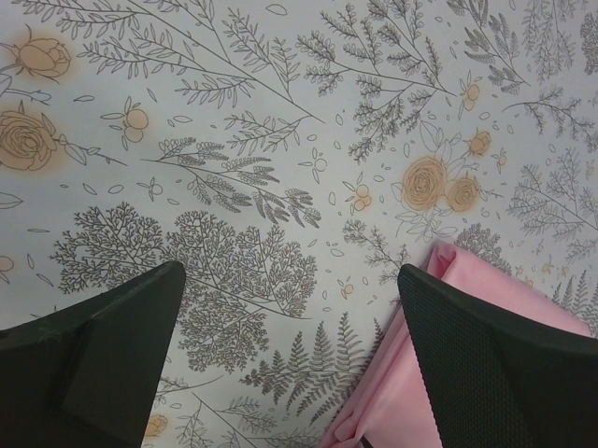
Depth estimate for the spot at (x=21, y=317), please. 18.9 centimetres
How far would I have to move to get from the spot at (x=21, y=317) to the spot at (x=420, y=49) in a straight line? 27.7 centimetres
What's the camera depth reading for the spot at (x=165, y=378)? 23.1 centimetres
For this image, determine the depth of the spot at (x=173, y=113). 18.8 centimetres
